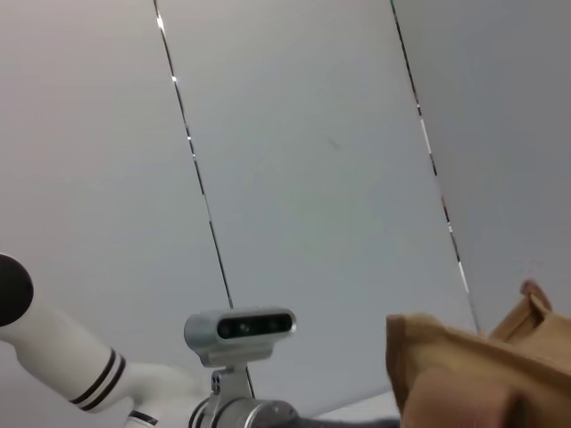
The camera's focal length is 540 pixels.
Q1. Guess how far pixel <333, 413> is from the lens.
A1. 83.6 centimeters.

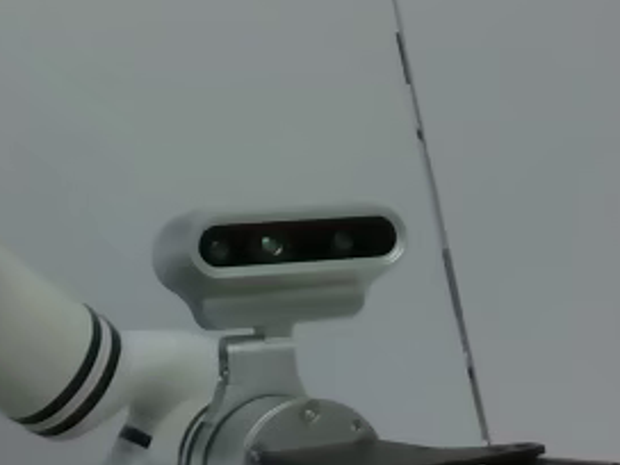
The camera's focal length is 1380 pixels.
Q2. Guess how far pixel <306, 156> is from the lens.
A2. 79.2 centimeters.

